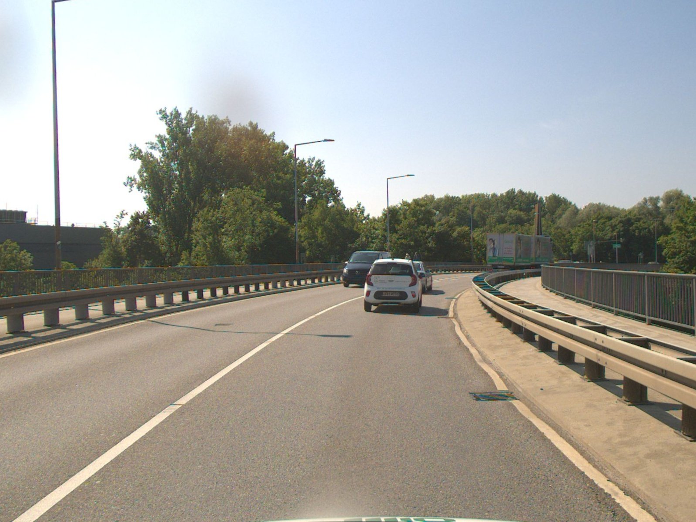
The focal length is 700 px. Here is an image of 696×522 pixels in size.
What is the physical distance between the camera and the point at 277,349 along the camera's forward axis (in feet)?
37.3

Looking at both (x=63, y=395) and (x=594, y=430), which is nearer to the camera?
(x=594, y=430)

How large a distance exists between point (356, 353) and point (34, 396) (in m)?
5.03

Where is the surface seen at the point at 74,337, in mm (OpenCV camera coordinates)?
(-5038, 1341, 13061)

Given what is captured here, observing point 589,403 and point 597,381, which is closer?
point 589,403

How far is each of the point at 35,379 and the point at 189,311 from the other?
10771 mm

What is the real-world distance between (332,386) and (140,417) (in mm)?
2353

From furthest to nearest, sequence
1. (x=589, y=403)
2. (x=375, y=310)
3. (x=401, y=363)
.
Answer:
(x=375, y=310), (x=401, y=363), (x=589, y=403)

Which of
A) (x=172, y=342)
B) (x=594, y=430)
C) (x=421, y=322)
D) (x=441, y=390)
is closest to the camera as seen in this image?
(x=594, y=430)

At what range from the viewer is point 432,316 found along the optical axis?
61.5ft

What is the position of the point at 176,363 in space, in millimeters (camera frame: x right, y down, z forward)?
(-2426, 1386, 10001)

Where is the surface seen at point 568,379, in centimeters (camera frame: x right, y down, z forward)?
(258, 132, 818)

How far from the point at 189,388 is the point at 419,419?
2.87m

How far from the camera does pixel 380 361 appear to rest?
33.9 ft

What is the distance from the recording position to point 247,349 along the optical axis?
452 inches

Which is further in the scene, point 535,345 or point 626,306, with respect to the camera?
point 626,306

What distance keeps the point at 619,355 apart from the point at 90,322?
11746 mm

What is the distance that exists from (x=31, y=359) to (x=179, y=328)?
454 centimetres

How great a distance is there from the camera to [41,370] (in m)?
9.45

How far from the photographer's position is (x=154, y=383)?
27.8ft

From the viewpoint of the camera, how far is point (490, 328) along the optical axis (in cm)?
1442

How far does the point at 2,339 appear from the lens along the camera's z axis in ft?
39.9

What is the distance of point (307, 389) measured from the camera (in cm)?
826
